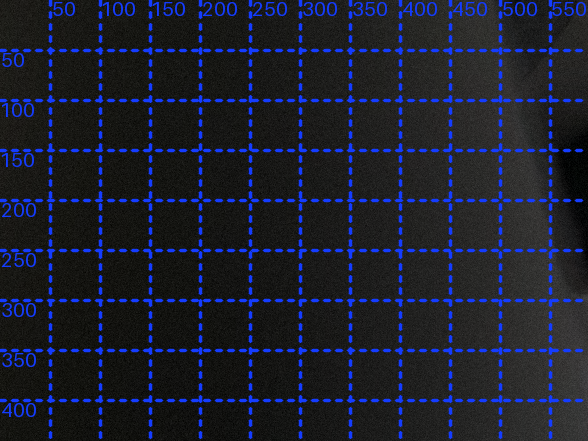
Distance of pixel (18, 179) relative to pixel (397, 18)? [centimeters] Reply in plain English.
The distance of pixel (397, 18) from pixel (18, 179) is about 3.3 cm.
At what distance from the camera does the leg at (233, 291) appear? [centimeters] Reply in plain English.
The leg at (233, 291) is at a depth of 5.2 cm.
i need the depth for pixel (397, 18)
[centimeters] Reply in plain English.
Pixel (397, 18) sits 6.2 cm from the camera.
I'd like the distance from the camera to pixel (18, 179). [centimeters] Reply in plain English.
The image puts pixel (18, 179) at a depth of 5.5 cm.
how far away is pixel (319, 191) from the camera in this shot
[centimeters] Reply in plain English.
Pixel (319, 191) has a depth from the camera of 5.5 cm.
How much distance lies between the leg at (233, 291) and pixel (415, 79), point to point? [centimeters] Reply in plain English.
As the crow flies, the leg at (233, 291) to pixel (415, 79) is 2.4 cm.
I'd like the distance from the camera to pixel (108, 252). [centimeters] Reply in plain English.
The camera depth at pixel (108, 252) is 5.2 cm.
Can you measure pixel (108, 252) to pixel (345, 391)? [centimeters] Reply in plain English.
Straight-line distance, pixel (108, 252) to pixel (345, 391): 1.9 cm.
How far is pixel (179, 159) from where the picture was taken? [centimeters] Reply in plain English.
Pixel (179, 159) has a depth from the camera of 5.5 cm.
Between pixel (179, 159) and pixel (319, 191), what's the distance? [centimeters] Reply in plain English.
In the real scene, pixel (179, 159) and pixel (319, 191) are separated by 1.1 cm, point to point.
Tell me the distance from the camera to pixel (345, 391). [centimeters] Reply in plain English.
In this image, the depth of pixel (345, 391) is roughly 5.0 cm.
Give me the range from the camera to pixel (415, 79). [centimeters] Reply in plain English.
The estimated depth of pixel (415, 79) from the camera is 6.1 cm.
